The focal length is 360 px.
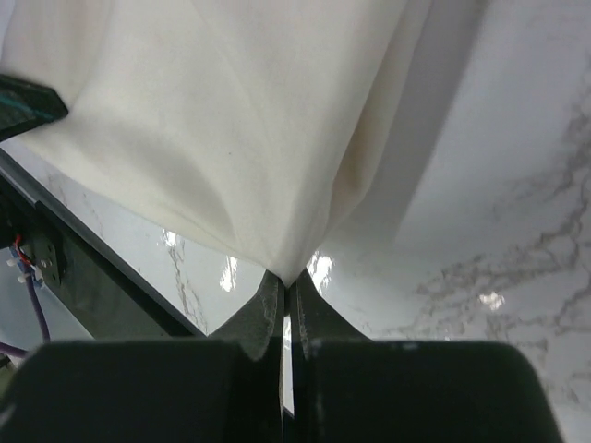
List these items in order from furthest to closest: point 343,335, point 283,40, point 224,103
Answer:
point 224,103, point 283,40, point 343,335

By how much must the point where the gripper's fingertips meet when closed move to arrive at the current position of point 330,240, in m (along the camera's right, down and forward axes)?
(0.018, -0.013, 0.010)

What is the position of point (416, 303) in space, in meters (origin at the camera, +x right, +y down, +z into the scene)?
(0.049, 0.032, 0.144)

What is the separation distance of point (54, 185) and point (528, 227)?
1.157ft

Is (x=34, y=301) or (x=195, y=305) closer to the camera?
(x=195, y=305)

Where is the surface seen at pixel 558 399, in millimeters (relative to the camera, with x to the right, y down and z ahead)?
(92, 62, 124)

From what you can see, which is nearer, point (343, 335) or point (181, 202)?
point (343, 335)

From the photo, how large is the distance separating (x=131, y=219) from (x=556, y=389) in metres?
0.252

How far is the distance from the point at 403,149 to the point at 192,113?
0.294 ft

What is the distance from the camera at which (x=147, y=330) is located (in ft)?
0.993

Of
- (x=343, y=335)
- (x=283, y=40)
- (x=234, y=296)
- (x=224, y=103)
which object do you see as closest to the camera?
(x=343, y=335)

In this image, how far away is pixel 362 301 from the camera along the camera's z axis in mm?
160

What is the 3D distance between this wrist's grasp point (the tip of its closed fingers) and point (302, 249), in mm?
19

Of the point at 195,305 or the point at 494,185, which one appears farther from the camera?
the point at 195,305

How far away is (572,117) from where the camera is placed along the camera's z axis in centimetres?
9.6

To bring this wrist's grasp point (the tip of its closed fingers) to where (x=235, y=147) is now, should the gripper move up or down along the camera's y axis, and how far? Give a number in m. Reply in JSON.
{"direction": "up", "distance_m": 0.051}

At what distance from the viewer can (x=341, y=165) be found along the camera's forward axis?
0.450 ft

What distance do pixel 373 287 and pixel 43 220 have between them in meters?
0.346

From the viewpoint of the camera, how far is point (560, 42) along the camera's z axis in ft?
0.302

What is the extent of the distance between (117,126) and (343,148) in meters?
0.112

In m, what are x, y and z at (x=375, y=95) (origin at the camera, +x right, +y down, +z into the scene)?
(0.028, -0.043, 0.122)

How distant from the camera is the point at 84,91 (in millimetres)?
174

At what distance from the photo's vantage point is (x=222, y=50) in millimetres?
141

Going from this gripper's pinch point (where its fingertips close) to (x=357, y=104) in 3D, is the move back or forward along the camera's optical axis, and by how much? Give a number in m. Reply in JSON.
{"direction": "back", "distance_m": 0.030}

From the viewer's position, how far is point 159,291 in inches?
10.64

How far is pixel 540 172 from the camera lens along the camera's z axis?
0.342 feet

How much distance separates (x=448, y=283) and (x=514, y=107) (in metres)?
0.064
